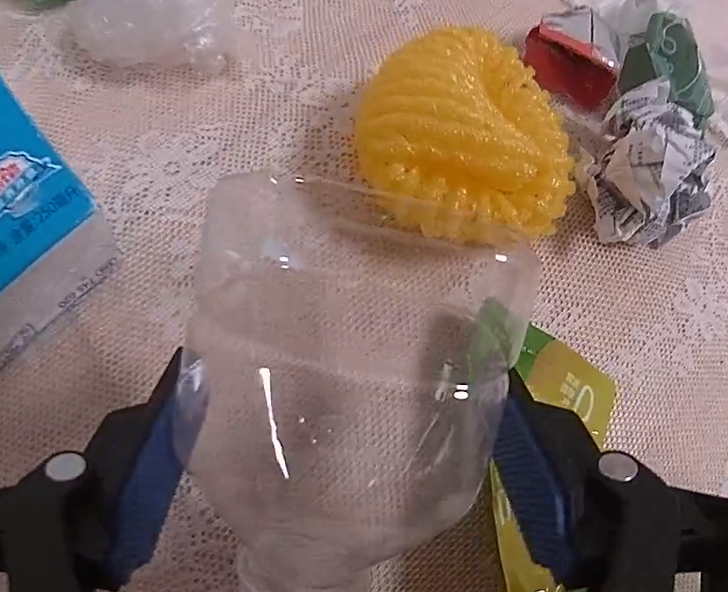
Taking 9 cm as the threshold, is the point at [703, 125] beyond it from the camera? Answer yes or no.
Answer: Yes.
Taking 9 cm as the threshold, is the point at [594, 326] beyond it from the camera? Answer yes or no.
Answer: Yes.
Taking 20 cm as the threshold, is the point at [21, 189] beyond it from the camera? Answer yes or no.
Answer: No.
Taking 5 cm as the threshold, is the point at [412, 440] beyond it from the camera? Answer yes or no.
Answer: Yes.
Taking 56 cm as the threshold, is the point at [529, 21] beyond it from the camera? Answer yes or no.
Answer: No.
